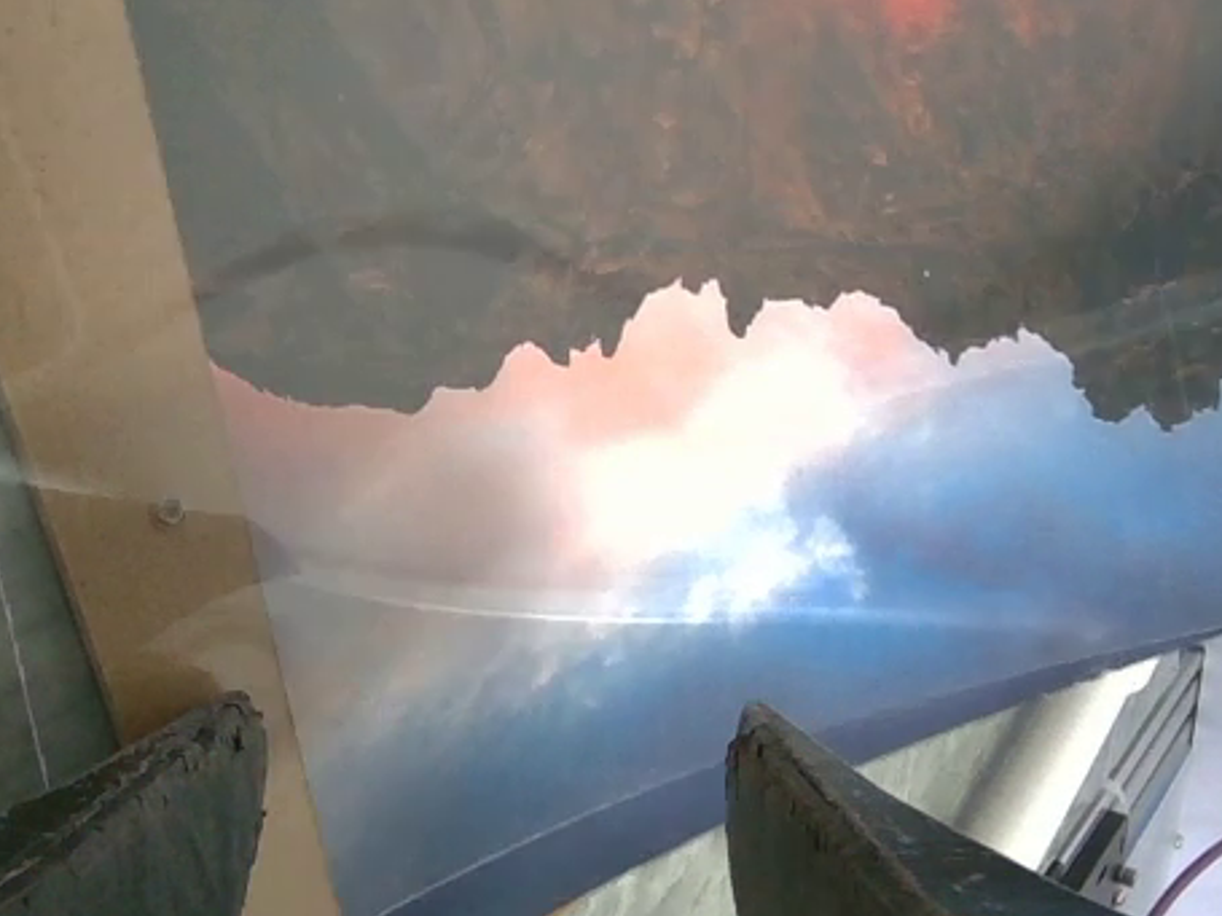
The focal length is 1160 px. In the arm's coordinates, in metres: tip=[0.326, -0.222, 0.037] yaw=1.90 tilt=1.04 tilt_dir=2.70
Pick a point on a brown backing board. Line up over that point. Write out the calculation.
Brown backing board: at (38, 283)
Where the gripper would land: (337, 674)
Offset right in the picture ≈ -0.041 m
Offset up in the picture ≈ 0.053 m
Picture right, in the arm's axes = (cos(yaw), sin(yaw)) = (cos(1.90), sin(1.90)) = (-0.323, 0.946)
Picture up, in the arm's axes = (-sin(yaw), cos(yaw)) = (-0.946, -0.323)
Move = offset right × picture right + offset up × picture up = -0.041 × (-0.323, 0.946) + 0.053 × (-0.946, -0.323) = (-0.037, -0.056) m
Target = tip + move = (0.326, -0.222) + (-0.037, -0.056) = (0.289, -0.278) m
Length of the move = √((-0.037)² + (-0.056)²) = 0.067 m
Lined up before moving (within 0.02 m)? 0.067 ≥ 0.02, so no
